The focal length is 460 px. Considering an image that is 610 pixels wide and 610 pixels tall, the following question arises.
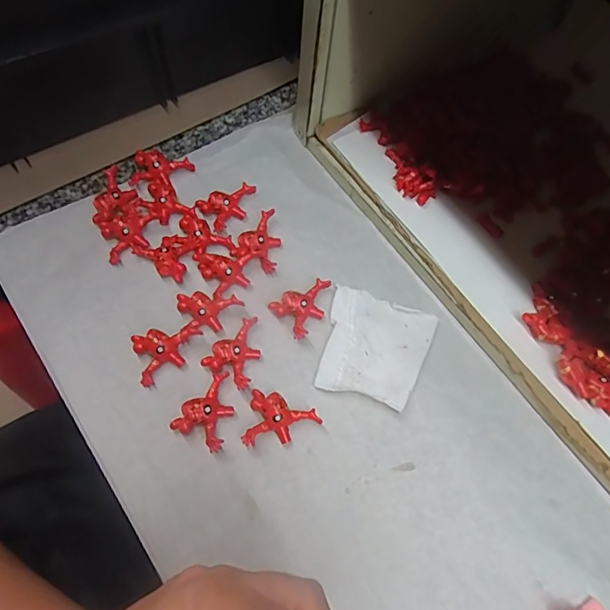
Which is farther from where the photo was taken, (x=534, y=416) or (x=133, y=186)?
(x=133, y=186)

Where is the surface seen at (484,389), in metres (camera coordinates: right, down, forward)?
(0.125, 0.059, 0.320)

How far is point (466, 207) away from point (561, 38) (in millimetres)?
230

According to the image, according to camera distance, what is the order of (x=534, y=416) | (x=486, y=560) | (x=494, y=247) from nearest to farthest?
1. (x=486, y=560)
2. (x=534, y=416)
3. (x=494, y=247)

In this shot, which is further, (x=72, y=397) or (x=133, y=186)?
(x=133, y=186)

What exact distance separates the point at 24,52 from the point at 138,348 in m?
0.199

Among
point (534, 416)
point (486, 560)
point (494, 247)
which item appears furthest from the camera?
point (494, 247)

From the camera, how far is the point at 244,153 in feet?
1.238

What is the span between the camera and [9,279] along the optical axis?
320mm

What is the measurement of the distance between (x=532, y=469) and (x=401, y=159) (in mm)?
243

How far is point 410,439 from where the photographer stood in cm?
30.1

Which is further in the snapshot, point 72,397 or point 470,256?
point 470,256

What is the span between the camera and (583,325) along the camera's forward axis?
31.6cm

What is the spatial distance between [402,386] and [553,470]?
0.358ft

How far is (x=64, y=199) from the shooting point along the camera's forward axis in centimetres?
35.1

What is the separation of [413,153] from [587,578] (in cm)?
30.8

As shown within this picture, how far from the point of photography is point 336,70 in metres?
0.334

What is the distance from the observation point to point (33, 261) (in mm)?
327

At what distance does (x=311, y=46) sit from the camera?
305 mm

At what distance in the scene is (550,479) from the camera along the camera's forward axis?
0.966ft

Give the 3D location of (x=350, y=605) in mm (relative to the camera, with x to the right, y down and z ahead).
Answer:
(26, 171, 261)

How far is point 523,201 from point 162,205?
279 millimetres

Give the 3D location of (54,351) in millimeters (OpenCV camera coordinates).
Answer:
(-167, 31, 306)
